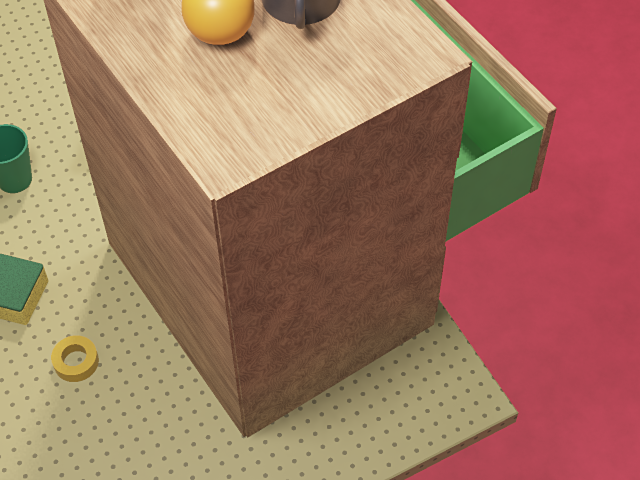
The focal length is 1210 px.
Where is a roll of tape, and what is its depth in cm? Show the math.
Position in the image: (71, 347)
Edges: (53, 366), (96, 351)
Size in the image = √((96 - 53)² + (366 - 351)²) = 46 px
True size ≈ 5.7 cm
Distance = focal length · true size / size in the image = 1210 · 5.7 / 46 = 149.9 cm
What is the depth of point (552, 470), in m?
2.261
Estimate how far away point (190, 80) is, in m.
1.168
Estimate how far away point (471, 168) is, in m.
1.358
